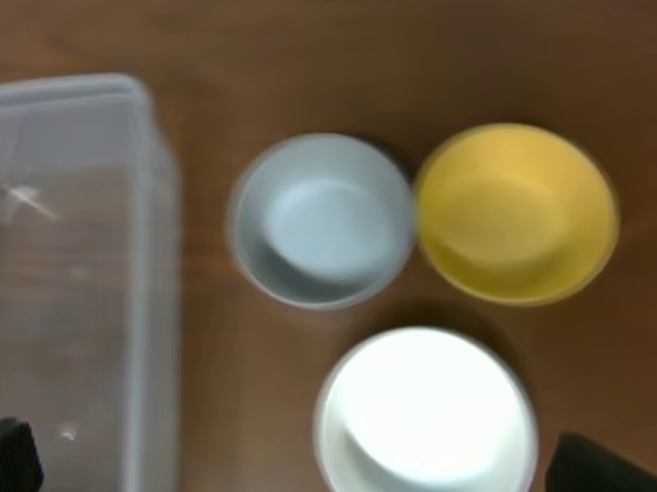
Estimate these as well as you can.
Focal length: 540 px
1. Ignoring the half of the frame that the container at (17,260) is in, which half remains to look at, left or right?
right
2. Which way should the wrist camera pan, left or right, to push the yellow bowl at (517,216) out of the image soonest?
left
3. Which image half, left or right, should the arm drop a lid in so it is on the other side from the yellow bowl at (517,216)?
left
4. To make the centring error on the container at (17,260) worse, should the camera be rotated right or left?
right
